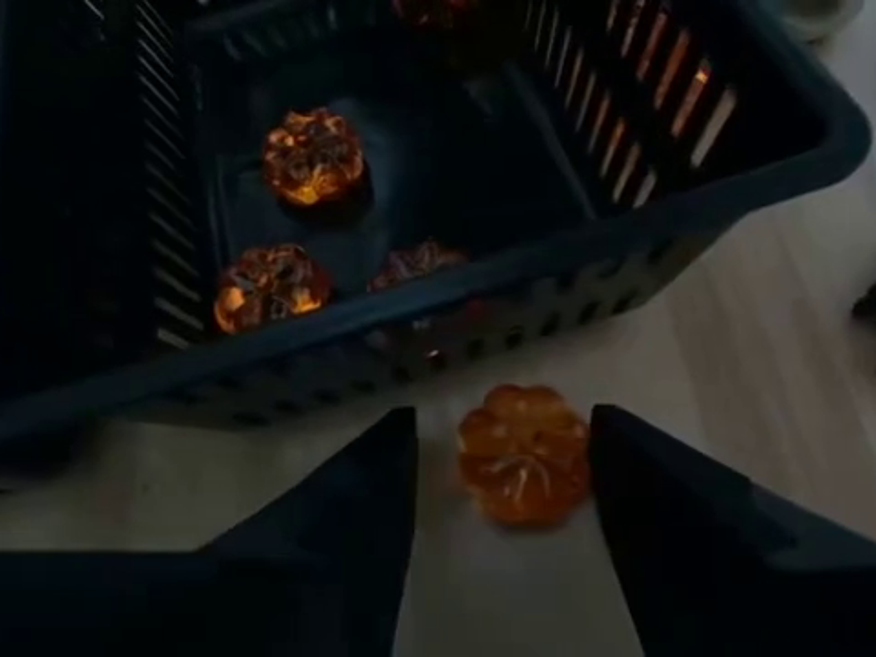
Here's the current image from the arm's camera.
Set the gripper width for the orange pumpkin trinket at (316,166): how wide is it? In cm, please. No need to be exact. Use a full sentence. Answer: Width-wise, the orange pumpkin trinket at (316,166) comes in at 2 cm.
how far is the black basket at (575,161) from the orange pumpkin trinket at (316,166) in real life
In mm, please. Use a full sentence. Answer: The straight-line distance between the orange pumpkin trinket at (316,166) and the black basket at (575,161) is 59 mm.
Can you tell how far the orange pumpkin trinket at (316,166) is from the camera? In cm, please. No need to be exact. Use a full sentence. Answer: The range from the camera to the orange pumpkin trinket at (316,166) is 14 cm.
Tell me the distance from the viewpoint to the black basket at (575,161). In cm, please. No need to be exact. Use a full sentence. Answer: From where the picture was taken, the black basket at (575,161) is about 13 cm away.
